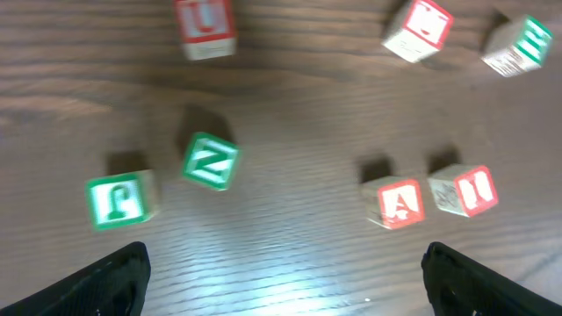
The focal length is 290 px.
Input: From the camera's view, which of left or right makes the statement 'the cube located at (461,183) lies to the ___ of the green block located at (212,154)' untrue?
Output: left
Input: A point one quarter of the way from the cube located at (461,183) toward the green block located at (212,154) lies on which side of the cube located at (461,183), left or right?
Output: left
